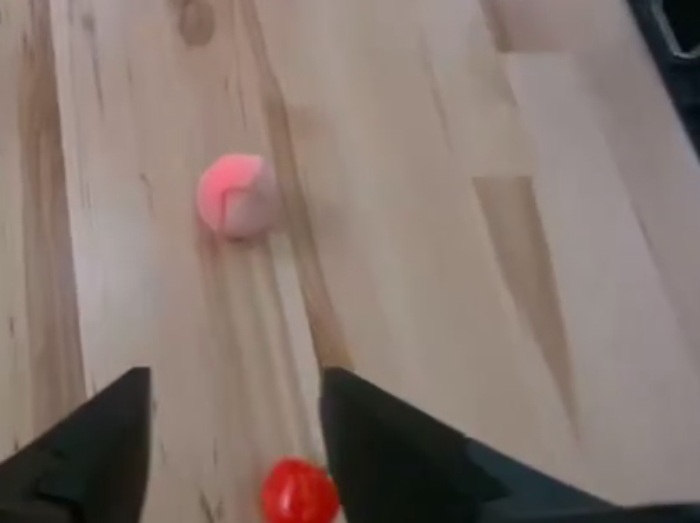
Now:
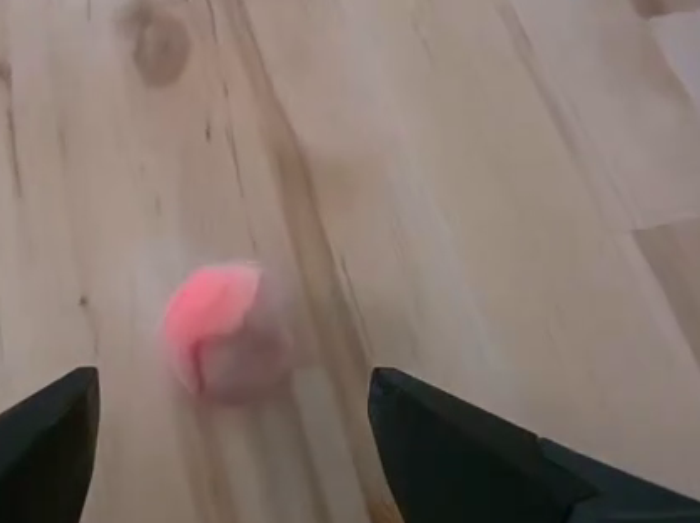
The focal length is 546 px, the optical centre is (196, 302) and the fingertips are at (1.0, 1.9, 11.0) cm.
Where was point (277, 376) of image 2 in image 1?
[264, 226]
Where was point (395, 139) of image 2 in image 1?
[340, 102]
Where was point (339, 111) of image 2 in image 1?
[308, 80]
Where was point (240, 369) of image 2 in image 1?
[247, 212]
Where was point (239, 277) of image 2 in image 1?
[249, 160]
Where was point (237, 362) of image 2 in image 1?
[245, 207]
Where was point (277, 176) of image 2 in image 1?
[267, 115]
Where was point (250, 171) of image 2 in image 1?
[250, 110]
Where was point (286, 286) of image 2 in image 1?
[268, 181]
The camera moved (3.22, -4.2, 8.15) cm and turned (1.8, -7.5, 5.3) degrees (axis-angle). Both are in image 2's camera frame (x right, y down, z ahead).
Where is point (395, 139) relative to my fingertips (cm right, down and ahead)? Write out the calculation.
In image 1: (340, 102)
Lens distortion: small
Without the rotation = (340, 102) rotated by (-1.8, 7.5, -5.3) degrees = (398, 97)
Parallax in y = 97 - 139 = -42 px
Pixels from centre = 97 - 302 = -205 px
Depth = (focal length * move down - pixels from centre * move ahead) / parallax = (546 * (-4.2) - (-205) * 8.15) / (-42) = (-2293.2 - (-1670.75)) / (-42) = -622.45 / (-42) = 14.8 cm
Right of the camera = (x - centre x) * depth / focal length = (395 - 196) * 14.8 / 546 = 5.4 cm
Down from the camera = (y - centre y) * depth / focal length = (139 - 302) * 14.8 / 546 = -4.4 cm
From the fingertips = (right, down, depth) - fingertips = (5.4, -4.4, 14.8) - (1.0, 1.9, 11.0) = (4.4, -6.3, 3.8) cm
Would closing now pinch that exact spot? no
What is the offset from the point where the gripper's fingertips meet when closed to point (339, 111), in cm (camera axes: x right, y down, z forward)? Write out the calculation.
In image 1: (308, 80)
Lens distortion: small
Without the rotation = (308, 80) rotated by (-1.8, 7.5, -5.3) degrees = (362, 80)
Parallax in y = 80 - 111 = -31 px
Pixels from centre = 80 - 302 = -222 px
Depth = (focal length * move down - pixels from centre * move ahead) / parallax = (546 * (-4.2) - (-222) * 8.15) / (-31) = (-2293.2 - (-1809.3)) / (-31) = -483.9 / (-31) = 15.6 cm
Right of the camera = (x - centre x) * depth / focal length = (339 - 196) * 15.6 / 546 = 4.1 cm
Down from the camera = (y - centre y) * depth / focal length = (111 - 302) * 15.6 / 546 = -5.5 cm
From the fingertips = (right, down, depth) - fingertips = (4.1, -5.5, 15.6) - (1.0, 1.9, 11.0) = (3.1, -7.4, 4.6) cm
Would closing now pinch that exact spot? no
